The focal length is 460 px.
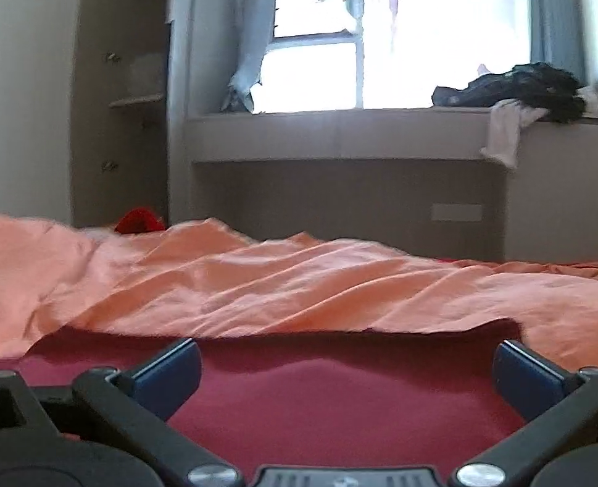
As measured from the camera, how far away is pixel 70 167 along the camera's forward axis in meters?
1.983

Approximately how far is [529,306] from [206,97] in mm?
1991

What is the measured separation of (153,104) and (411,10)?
5.272 ft

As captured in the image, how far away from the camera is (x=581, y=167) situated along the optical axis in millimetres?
1530

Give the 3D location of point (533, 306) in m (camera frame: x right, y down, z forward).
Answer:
(0.223, 0.061, 0.398)

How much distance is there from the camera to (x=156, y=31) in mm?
2423

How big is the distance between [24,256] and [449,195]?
196.4 centimetres

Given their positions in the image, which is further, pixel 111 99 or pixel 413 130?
pixel 111 99

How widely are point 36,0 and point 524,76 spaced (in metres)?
2.146

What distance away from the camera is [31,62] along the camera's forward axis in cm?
167.9

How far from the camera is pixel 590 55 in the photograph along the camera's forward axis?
171.8cm

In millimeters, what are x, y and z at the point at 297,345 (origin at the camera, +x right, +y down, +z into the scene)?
(-2, 70, 312)

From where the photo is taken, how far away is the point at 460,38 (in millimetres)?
2367

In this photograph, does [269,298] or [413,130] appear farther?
[413,130]

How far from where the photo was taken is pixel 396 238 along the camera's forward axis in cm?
233.2

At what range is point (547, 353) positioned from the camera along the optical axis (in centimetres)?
31.2

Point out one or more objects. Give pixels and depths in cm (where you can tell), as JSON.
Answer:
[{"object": "window bench", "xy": [343, 132]}, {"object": "maroon garment", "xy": [343, 398], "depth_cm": 23.8}]

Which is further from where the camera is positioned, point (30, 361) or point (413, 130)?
point (413, 130)
